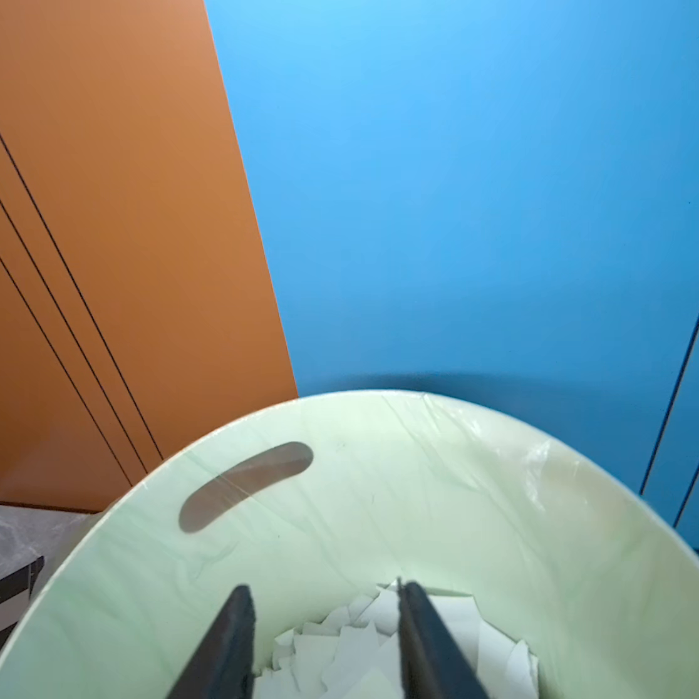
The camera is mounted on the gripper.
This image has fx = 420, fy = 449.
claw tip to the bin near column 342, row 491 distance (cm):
19.5
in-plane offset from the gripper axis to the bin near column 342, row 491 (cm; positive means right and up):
(0.8, -11.2)
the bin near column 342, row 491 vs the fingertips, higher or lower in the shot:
higher
